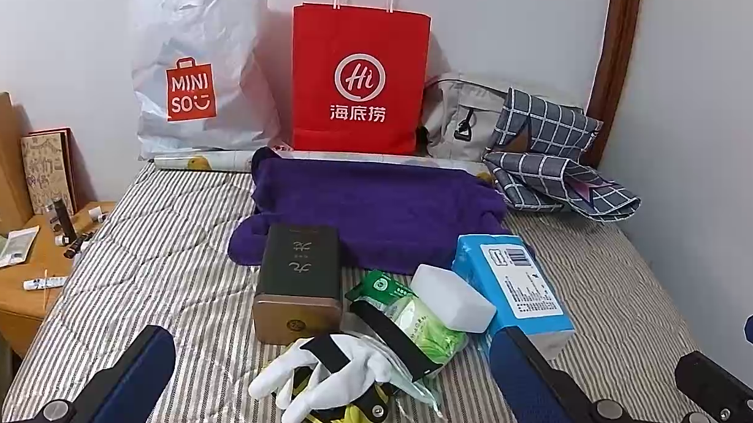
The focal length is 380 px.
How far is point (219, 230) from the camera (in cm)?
50.8
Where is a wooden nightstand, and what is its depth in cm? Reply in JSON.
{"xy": [32, 272], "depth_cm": 61.0}
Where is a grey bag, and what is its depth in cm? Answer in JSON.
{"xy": [459, 118], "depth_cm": 66.3}
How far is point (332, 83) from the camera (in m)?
0.611
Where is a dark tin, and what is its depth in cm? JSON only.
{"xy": [300, 286], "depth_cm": 34.4}
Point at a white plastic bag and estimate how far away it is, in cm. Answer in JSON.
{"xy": [201, 65], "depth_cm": 53.3}
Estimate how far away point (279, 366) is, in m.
0.289
